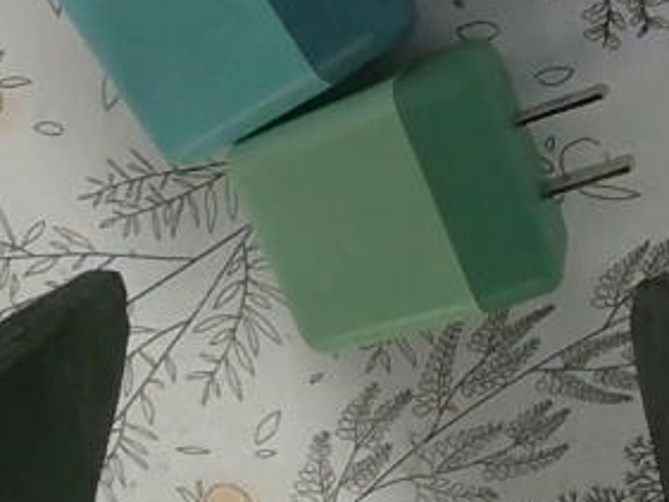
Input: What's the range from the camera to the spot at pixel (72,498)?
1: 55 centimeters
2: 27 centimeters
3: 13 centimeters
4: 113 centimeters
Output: 3
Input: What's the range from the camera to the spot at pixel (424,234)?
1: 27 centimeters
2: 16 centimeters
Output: 2
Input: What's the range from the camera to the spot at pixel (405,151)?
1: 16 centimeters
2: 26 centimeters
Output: 1
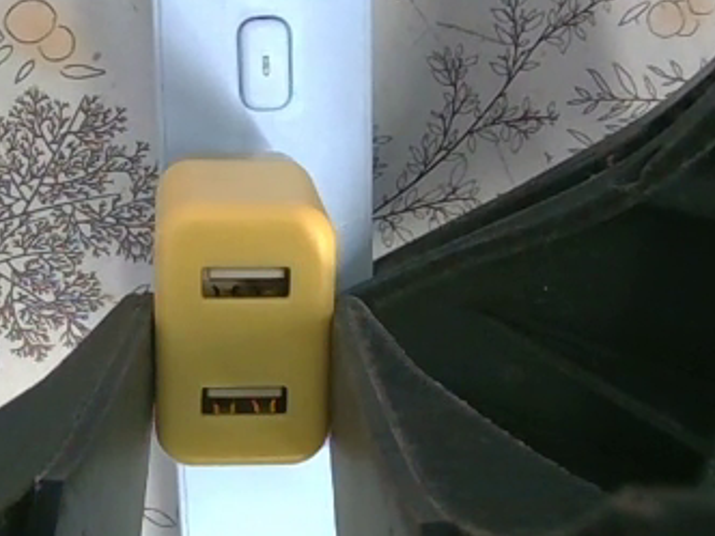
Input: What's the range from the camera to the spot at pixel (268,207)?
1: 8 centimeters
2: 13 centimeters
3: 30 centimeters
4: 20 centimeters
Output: 2
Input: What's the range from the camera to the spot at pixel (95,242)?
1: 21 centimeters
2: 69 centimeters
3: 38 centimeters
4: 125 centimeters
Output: 1
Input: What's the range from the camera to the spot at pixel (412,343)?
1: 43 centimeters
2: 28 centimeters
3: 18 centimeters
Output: 3
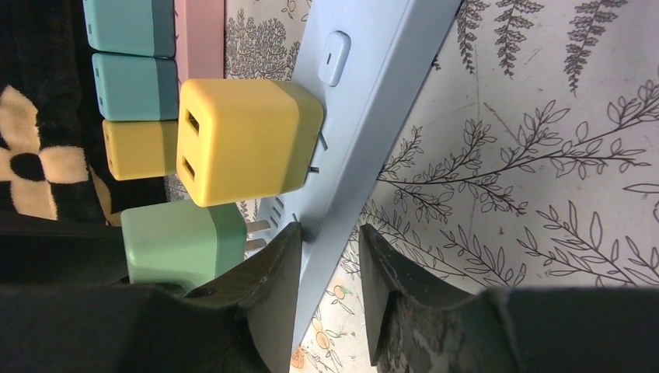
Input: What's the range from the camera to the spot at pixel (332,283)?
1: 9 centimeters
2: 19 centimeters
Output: 2
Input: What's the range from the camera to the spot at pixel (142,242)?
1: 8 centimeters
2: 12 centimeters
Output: 2
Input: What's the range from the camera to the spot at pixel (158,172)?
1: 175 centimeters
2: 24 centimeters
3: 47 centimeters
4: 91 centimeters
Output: 2
